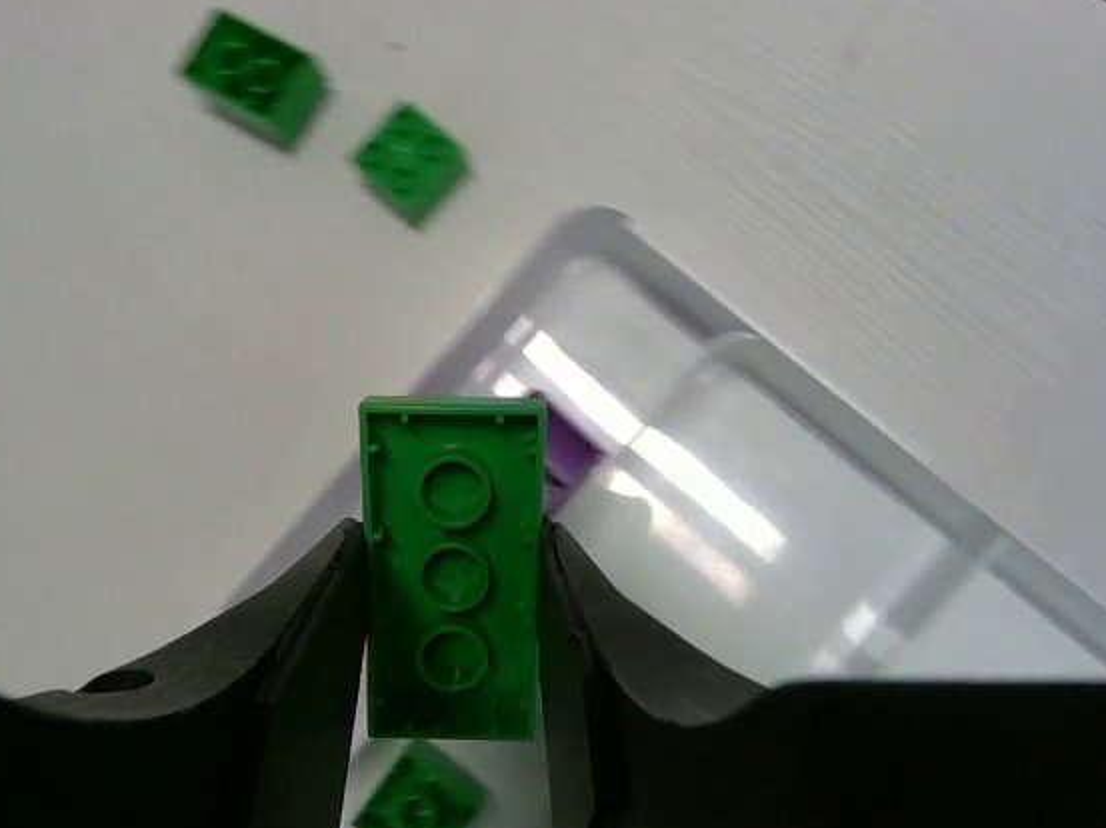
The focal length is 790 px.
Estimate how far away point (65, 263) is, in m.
0.328
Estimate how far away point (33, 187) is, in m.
0.335
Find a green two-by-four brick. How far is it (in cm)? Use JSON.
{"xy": [455, 467], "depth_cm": 13.8}
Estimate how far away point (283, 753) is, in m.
0.083
